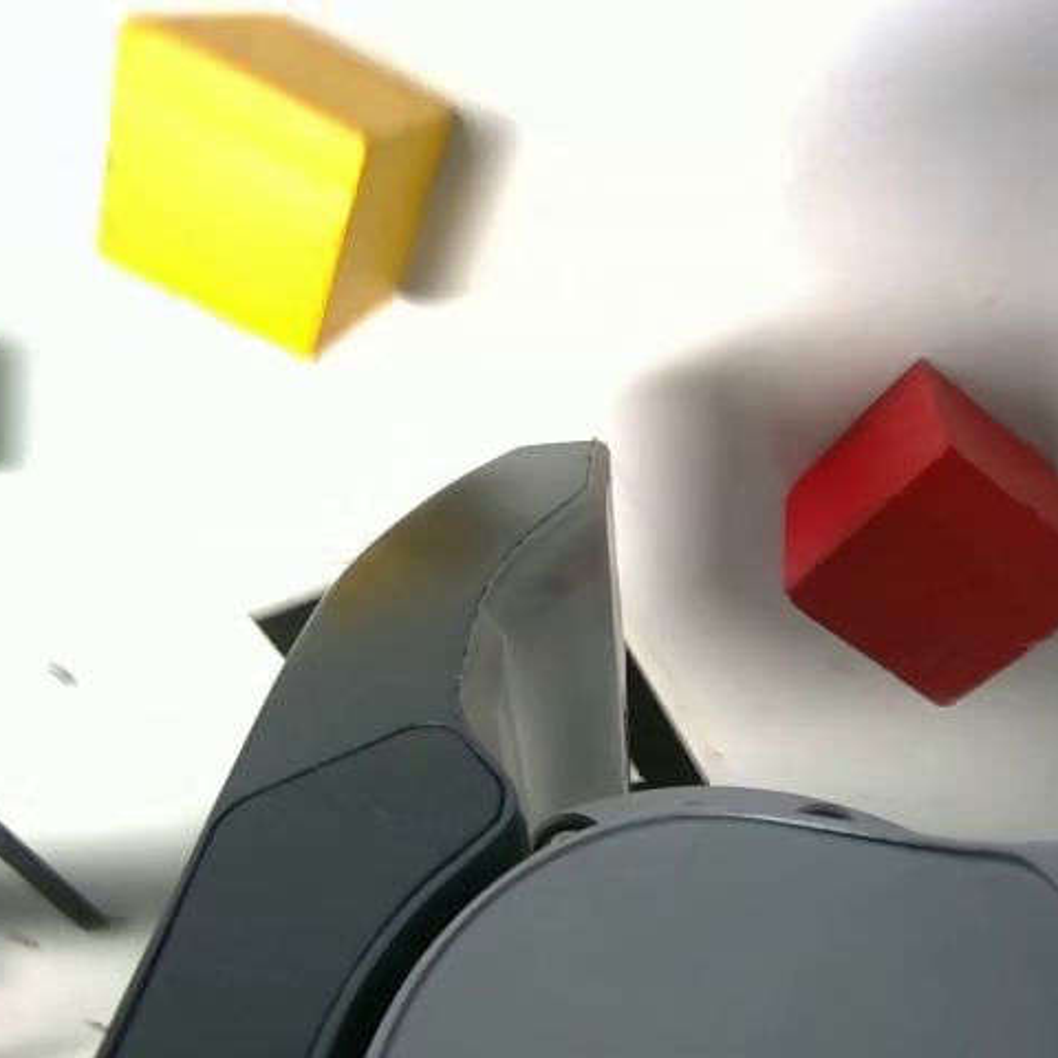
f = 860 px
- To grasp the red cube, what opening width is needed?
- About 5.3 cm.
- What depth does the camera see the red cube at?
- Estimated at 14.3 cm.
